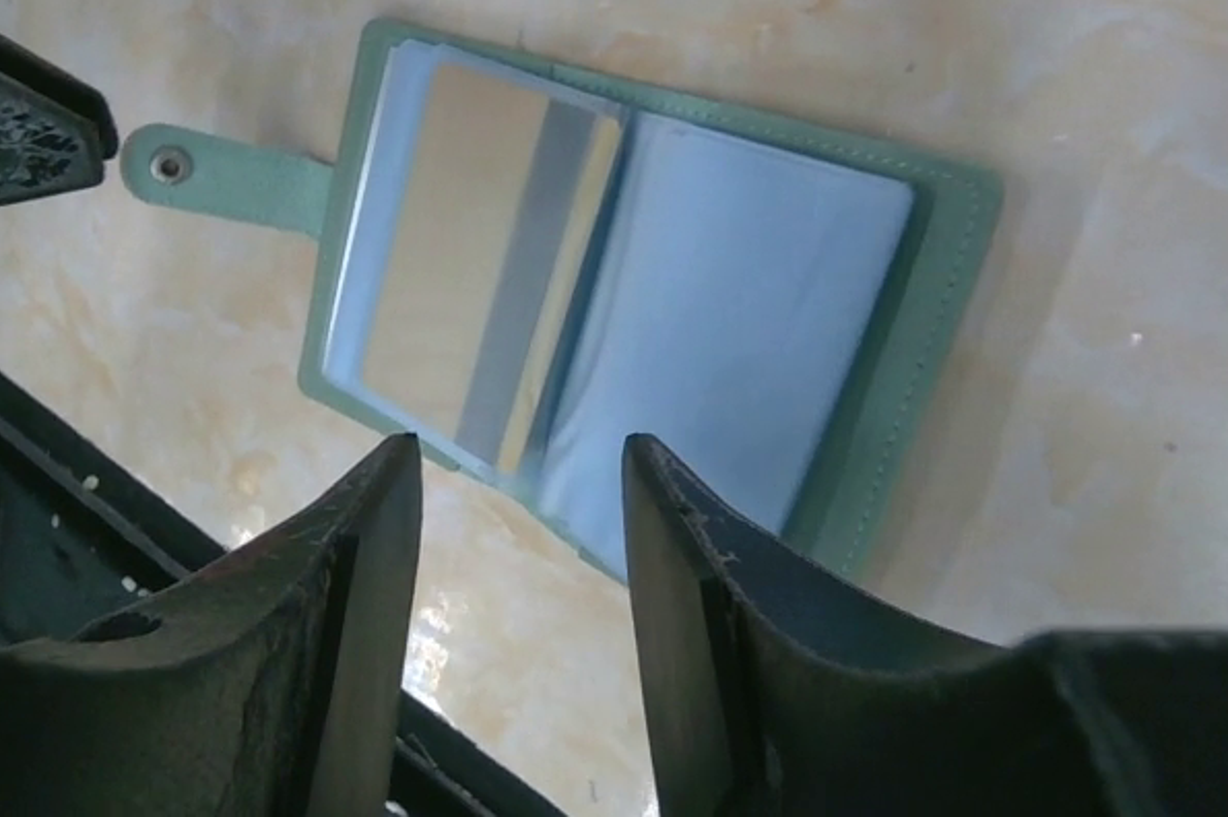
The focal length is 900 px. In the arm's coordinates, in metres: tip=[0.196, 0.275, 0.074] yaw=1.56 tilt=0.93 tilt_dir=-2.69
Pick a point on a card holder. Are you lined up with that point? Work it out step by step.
Card holder: at (640, 302)
Going straight down, the gripper lands at: (651, 408)
Error right in the image: about -0.003 m
Error up in the image: about 0.023 m
Image right, in the arm's axes = (cos(yaw), sin(yaw)) = (cos(1.56), sin(1.56)) = (0.011, 1.000)
Image up, in the arm's axes = (-sin(yaw), cos(yaw)) = (-1.000, 0.011)
Move = error right * image right + error up * image up = -0.003 * (0.011, 1.000) + 0.023 * (-1.000, 0.011) = (-0.023, -0.003) m
Target = tip + move = (0.196, 0.275) + (-0.023, -0.003) = (0.173, 0.272) m
Distance to move = sqrt((-0.023)^2 + (-0.003)^2) = 0.023 m
Lined up (within 0.02 m)? 0.023 >= 0.02, so no
